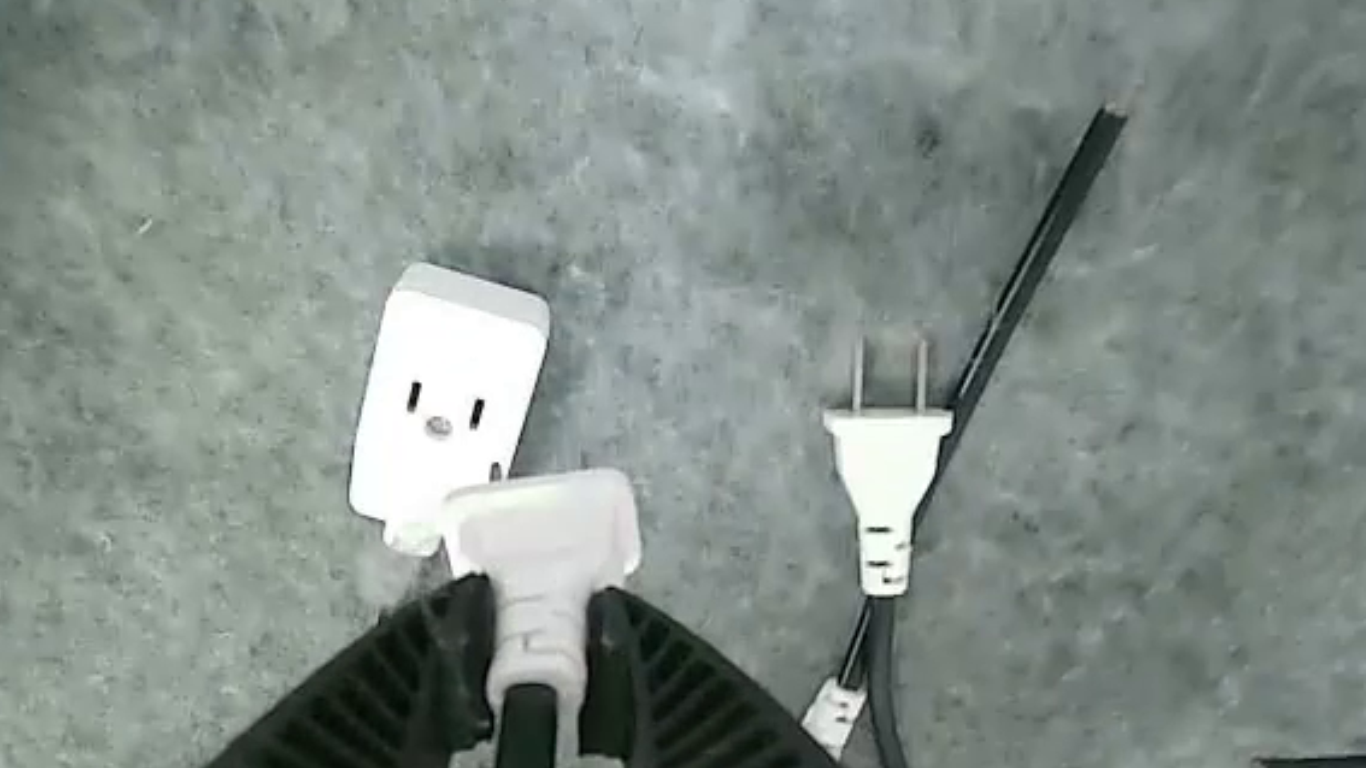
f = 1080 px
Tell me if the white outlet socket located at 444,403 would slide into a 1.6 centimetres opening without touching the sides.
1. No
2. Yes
1
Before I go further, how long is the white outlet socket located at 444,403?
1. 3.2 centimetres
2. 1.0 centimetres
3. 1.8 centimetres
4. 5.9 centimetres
4
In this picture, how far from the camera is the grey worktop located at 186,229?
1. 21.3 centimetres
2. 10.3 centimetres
1
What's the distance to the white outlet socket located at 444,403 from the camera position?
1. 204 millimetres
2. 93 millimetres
1
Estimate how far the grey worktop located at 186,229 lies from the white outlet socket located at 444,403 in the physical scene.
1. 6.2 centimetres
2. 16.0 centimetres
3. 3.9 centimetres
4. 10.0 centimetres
1
